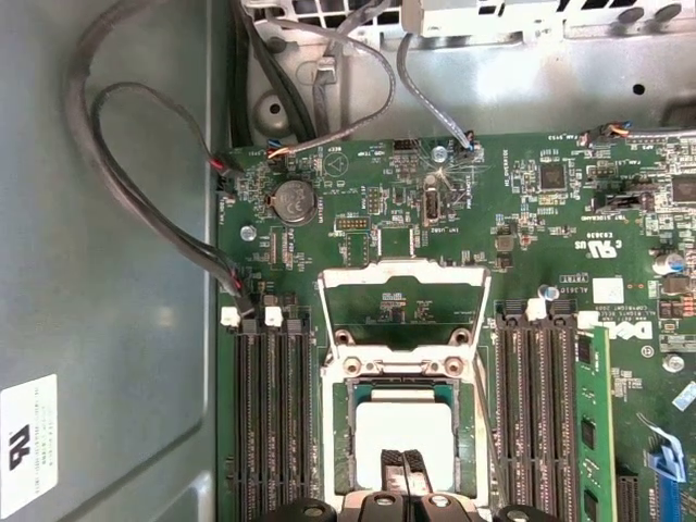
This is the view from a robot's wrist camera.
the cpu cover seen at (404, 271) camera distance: 198 mm
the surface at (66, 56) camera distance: 120 mm
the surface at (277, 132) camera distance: 233 mm
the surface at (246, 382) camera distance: 206 mm
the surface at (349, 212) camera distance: 210 mm
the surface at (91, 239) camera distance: 130 mm
